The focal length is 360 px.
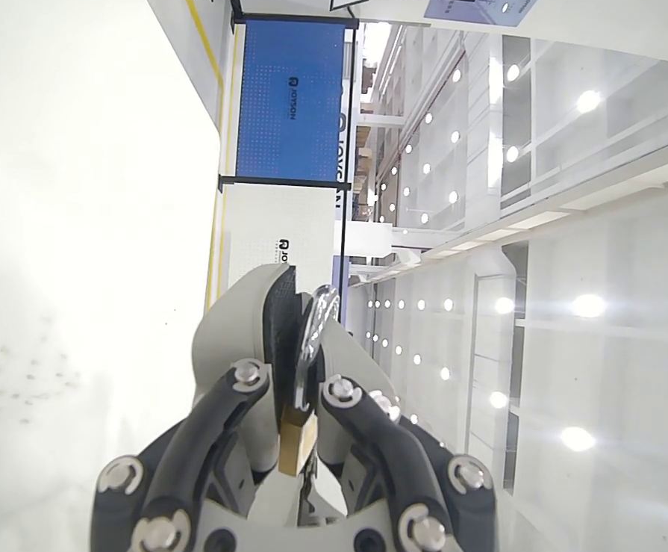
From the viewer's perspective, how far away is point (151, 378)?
1.382 feet

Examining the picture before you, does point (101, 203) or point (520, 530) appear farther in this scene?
point (520, 530)

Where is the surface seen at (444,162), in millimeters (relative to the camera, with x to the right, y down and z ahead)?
(1852, -1903, 6272)

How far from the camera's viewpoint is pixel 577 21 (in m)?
3.117

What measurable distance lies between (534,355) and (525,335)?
301 mm

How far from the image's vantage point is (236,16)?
313.8cm

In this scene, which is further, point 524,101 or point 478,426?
point 478,426

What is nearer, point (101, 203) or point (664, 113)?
point (101, 203)

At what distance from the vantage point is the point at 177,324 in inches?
19.97

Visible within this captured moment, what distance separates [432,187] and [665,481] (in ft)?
16.440

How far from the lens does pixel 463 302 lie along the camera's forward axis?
19.321ft

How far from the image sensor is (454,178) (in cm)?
607.8

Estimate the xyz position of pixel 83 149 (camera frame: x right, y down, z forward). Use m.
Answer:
(-0.194, -0.099, 0.261)

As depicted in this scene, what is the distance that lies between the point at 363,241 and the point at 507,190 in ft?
7.189

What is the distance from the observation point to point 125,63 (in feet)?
1.023

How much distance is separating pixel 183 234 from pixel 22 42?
319mm

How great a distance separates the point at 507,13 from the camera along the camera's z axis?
10.302ft
